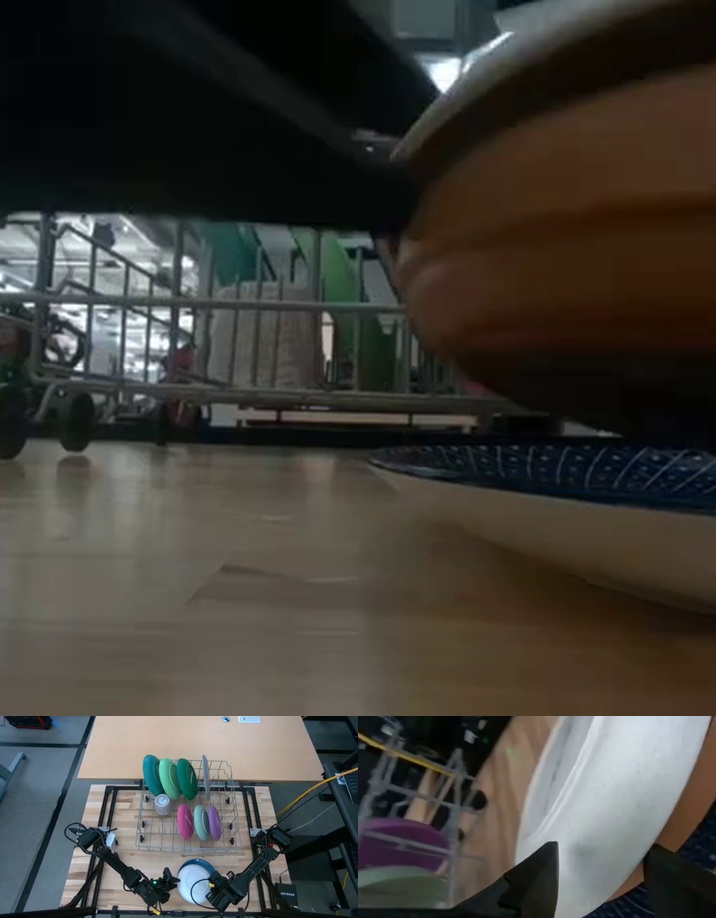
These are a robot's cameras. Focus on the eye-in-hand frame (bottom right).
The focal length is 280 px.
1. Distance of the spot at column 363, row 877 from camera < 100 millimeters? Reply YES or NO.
NO
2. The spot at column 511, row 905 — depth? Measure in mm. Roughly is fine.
Approximately 62 millimeters
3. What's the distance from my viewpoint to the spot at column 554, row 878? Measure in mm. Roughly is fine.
Approximately 94 millimeters
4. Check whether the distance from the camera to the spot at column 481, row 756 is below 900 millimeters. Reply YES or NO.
YES
